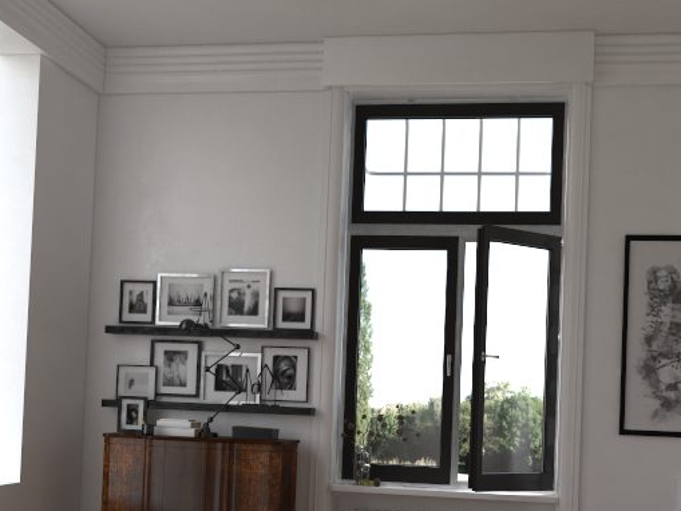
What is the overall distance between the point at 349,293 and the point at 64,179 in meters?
2.14

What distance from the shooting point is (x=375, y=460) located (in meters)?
8.35

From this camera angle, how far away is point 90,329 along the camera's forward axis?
8.54 metres

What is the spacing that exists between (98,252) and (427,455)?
2.79 meters

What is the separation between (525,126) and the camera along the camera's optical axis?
27.8 ft

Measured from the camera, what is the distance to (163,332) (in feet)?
27.1

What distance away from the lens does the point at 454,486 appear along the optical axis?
8.22 meters

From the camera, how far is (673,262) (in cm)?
789

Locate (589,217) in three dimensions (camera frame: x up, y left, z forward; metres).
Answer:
(0.25, -1.66, 8.04)

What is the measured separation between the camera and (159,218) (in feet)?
28.1

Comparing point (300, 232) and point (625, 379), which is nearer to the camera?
point (625, 379)

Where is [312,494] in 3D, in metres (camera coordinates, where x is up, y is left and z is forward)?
(-1.65, 0.19, 8.08)

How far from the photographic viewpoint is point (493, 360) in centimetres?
784

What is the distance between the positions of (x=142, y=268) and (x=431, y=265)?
2.07 meters

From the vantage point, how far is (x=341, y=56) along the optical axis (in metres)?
8.33

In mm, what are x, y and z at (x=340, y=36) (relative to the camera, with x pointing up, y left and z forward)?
(1497, 4, 8344)

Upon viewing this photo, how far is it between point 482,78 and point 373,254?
143cm

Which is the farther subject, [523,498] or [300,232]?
[300,232]

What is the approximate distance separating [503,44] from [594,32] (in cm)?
59

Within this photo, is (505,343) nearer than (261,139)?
Yes

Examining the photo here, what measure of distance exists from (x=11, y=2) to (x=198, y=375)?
2.78 meters
